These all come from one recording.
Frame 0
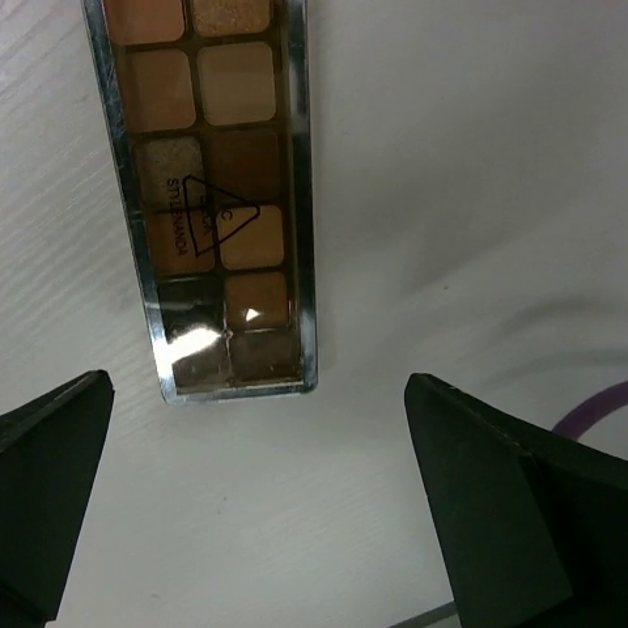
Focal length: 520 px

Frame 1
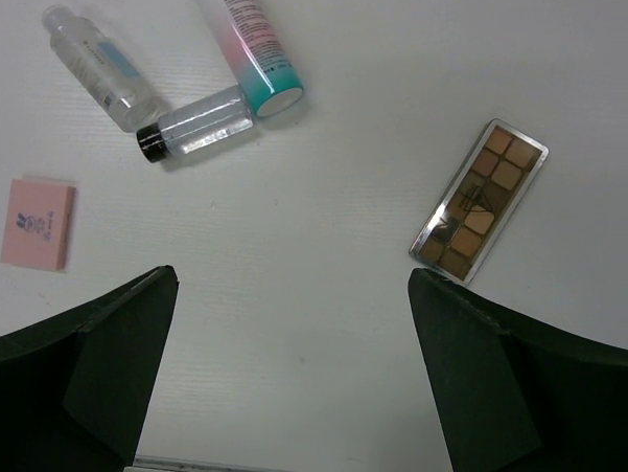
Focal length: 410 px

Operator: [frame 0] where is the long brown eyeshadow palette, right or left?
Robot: Left.
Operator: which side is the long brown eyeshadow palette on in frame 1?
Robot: Right.
